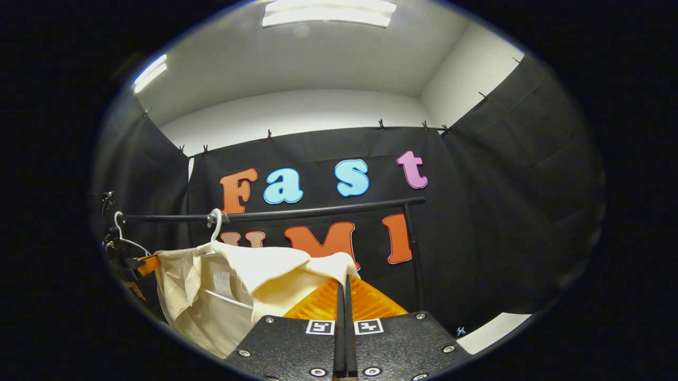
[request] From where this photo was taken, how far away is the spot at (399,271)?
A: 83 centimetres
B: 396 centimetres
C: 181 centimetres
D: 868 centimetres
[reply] A
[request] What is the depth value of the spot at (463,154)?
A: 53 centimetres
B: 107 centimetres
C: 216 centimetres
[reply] B
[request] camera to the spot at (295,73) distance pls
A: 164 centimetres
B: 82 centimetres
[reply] A
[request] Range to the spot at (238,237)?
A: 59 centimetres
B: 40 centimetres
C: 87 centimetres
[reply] C
